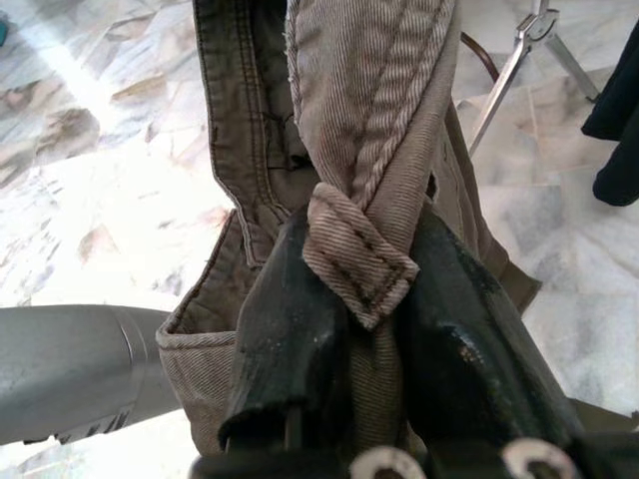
1. Can you see whether point (211,303) or point (68,394) is farther from the camera?
Point (68,394) lies farther out.
2. In three-dimensional space, how far apart are point (508,449) and point (68,394)? Round it.
Roughly 11 inches.
3. For point (587,244) and point (338,112), whose distance to the camera is larger?
Point (587,244) sits farther back.
4. How far back from the lens is point (395,31)? Round it.
It's roughly 3 inches from the lens.
